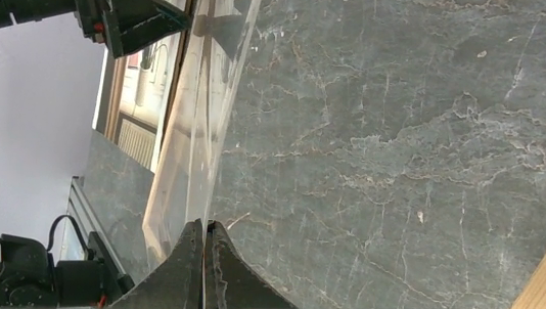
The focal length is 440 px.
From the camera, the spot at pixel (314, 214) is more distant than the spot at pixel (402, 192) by 0.05 m.
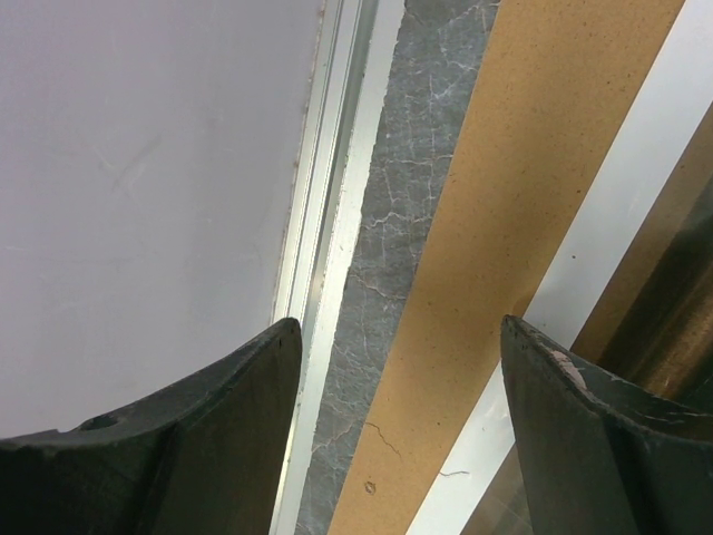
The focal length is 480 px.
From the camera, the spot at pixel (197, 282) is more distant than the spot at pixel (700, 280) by 0.13 m.
